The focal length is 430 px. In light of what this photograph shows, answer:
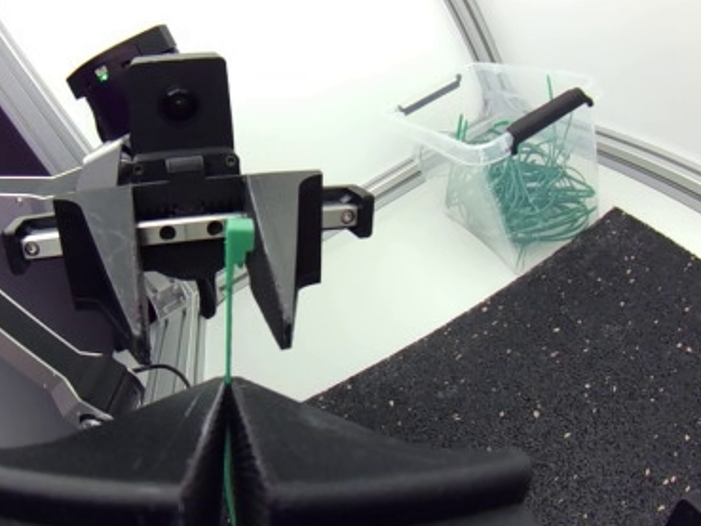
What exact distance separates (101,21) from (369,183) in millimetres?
542

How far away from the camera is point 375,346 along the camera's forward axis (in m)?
0.499

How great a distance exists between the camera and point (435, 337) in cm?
45.1

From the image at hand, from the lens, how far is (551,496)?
26.3cm

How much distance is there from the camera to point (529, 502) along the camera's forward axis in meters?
0.269

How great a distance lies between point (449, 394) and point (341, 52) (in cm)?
55.6

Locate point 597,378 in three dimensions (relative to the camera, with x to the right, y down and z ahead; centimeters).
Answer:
(22.0, 9.3, 32.1)

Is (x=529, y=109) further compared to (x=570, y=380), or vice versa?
(x=529, y=109)

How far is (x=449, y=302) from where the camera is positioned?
1.650 ft

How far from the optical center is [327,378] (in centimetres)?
49.1

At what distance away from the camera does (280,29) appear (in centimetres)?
62.5

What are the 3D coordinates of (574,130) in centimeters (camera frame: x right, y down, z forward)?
(25.7, -14.2, 41.8)

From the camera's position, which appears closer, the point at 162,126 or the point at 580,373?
the point at 162,126

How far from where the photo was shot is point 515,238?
462 mm

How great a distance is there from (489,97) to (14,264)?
646 millimetres

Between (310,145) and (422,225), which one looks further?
(310,145)

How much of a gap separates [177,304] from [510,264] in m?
0.556
